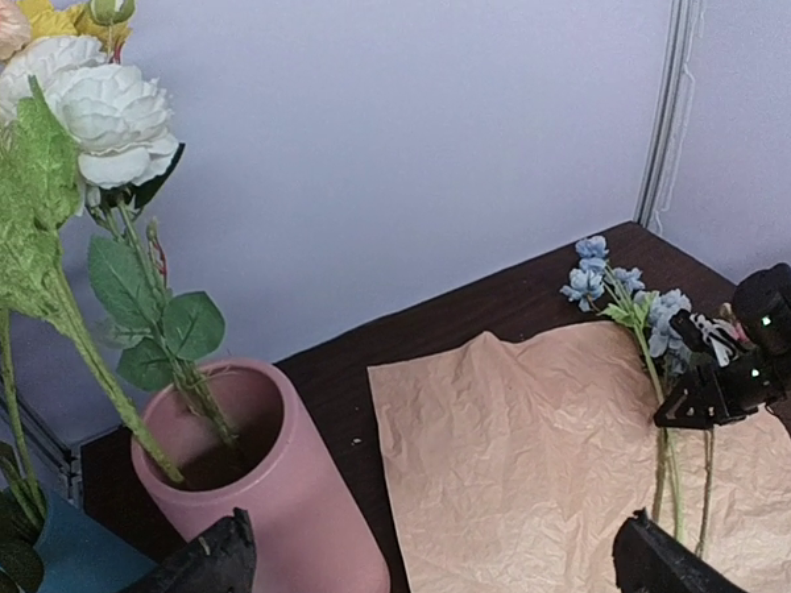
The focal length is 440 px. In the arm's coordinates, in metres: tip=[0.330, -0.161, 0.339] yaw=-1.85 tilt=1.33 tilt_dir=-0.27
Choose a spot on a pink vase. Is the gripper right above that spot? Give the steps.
Pink vase: pixel (322, 571)
Where the gripper would land: below the image
Gap right in the image ≈ -0.069 m
Gap up in the image ≈ 0.042 m
Image right, in the arm's axes = (cos(yaw), sin(yaw)) = (cos(-1.85), sin(-1.85)) = (-0.276, -0.961)
Image up, in the arm's axes = (-sin(yaw), cos(yaw)) = (0.961, -0.276)
Move = gap right · image right + gap up · image up = -0.069 · (-0.276, -0.961) + 0.042 · (0.961, -0.276) = (0.059, 0.055) m
Target = tip + move = (0.330, -0.161) + (0.059, 0.055) = (0.389, -0.106) m
Distance to move = √(0.059² + 0.055²) = 0.081 m
Lined up (within 0.02 m)? 0.081 ≥ 0.02, so no
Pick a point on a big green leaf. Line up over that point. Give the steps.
Big green leaf: pixel (194, 323)
Where the gripper would land: below the image
Gap right in the image ≈ -0.113 m
Gap up in the image ≈ 0.103 m
Image right, in the arm's axes = (cos(yaw), sin(yaw)) = (cos(-1.85), sin(-1.85)) = (-0.276, -0.961)
Image up, in the arm's axes = (-sin(yaw), cos(yaw)) = (0.961, -0.276)
Move = gap right · image right + gap up · image up = -0.113 · (-0.276, -0.961) + 0.103 · (0.961, -0.276) = (0.130, 0.080) m
Target = tip + move = (0.330, -0.161) + (0.130, 0.080) = (0.460, -0.081) m
Distance to move = √(0.130² + 0.080²) = 0.153 m
Lined up to begin with (within 0.02 m)? 0.153 ≥ 0.02, so no
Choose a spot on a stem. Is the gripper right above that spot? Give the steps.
Stem: pixel (67, 320)
Where the gripper would land: below the image
Gap right in the image ≈ -0.146 m
Gap up in the image ≈ 0.063 m
Image right, in the arm's axes = (cos(yaw), sin(yaw)) = (cos(-1.85), sin(-1.85)) = (-0.276, -0.961)
Image up, in the arm's axes = (-sin(yaw), cos(yaw)) = (0.961, -0.276)
Move = gap right · image right + gap up · image up = -0.146 · (-0.276, -0.961) + 0.063 · (0.961, -0.276) = (0.101, 0.123) m
Target = tip + move = (0.330, -0.161) + (0.101, 0.123) = (0.431, -0.038) m
Distance to move = √(0.101² + 0.123²) = 0.159 m
Lined up (within 0.02 m)? 0.159 ≥ 0.02, so no
